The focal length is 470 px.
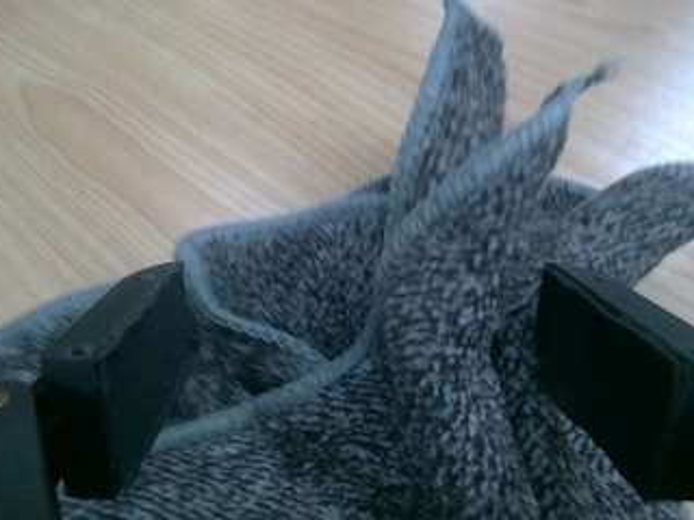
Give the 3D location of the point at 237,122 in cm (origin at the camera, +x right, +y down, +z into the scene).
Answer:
(-4.3, -5.3, 18.1)

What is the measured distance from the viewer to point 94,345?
62 millimetres

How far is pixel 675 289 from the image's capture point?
155 mm

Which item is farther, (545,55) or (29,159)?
(545,55)

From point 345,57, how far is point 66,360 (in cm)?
18.2

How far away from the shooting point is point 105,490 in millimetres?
63

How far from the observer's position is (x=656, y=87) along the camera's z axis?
0.208m

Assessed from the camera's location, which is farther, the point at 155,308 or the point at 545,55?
the point at 545,55

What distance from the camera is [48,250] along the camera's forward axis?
5.74 inches

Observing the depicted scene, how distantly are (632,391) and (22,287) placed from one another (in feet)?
0.514

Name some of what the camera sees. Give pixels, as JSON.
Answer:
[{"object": "towel", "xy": [469, 217]}]

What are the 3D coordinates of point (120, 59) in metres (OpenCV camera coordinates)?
(-0.097, -0.086, 0.196)

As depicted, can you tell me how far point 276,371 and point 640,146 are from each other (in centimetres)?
16.8

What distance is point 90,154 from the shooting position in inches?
6.58

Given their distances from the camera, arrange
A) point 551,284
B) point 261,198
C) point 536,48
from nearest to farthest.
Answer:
1. point 551,284
2. point 261,198
3. point 536,48

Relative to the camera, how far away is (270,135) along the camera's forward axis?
0.585 ft

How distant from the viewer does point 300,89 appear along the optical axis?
0.632ft
